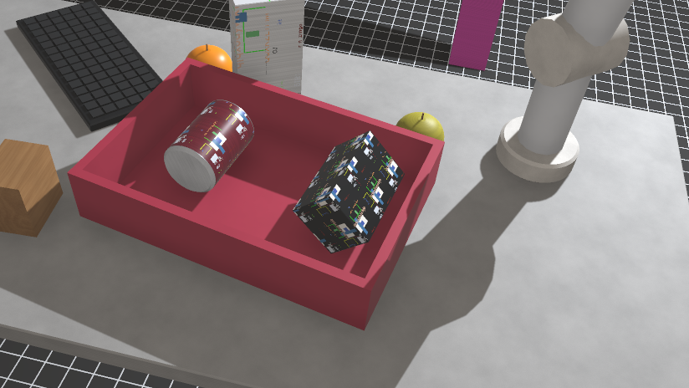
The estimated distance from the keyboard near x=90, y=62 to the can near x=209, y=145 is three hundred eighteen millimetres.
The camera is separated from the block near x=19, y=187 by seven hundred seventy millimetres.
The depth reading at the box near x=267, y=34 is nine hundred thirty-five millimetres.
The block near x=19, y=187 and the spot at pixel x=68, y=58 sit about three hundred forty-two millimetres from each other.
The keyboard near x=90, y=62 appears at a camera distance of one thousand forty-three millimetres.
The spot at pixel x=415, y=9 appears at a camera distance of two thousand seven hundred eighty-seven millimetres.
